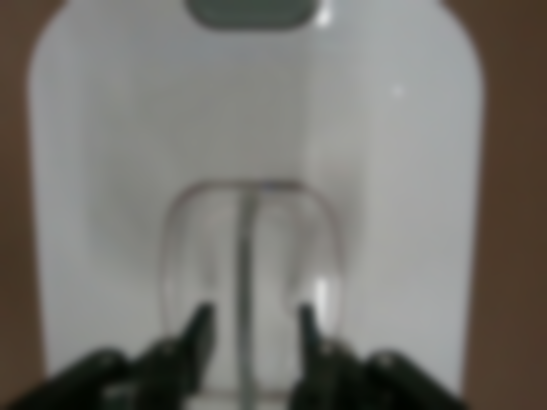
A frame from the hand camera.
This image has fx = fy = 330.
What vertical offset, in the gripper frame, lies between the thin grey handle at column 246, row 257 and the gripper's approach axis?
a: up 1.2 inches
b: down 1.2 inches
a
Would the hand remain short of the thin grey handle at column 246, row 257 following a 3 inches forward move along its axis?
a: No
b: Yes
a
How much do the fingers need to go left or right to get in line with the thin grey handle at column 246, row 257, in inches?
Left 0.3 inches.
